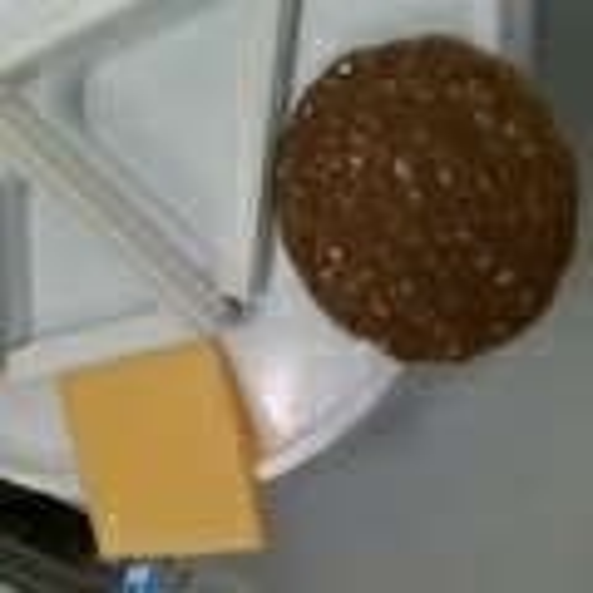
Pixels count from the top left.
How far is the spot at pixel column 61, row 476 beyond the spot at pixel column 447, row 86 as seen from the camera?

3.9 inches

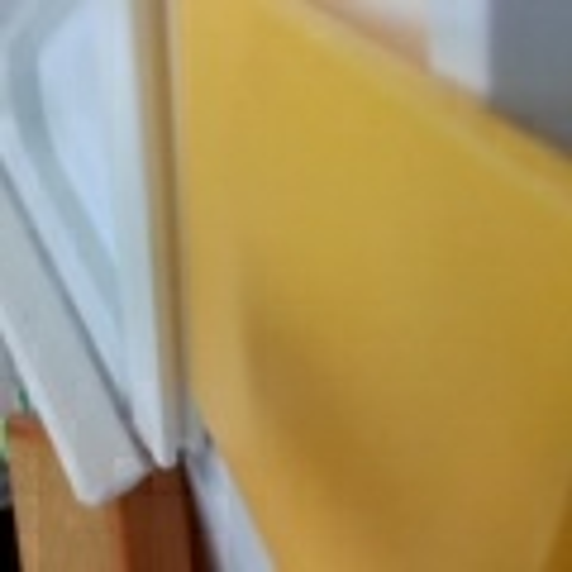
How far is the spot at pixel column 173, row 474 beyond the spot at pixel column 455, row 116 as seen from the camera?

3.5 inches

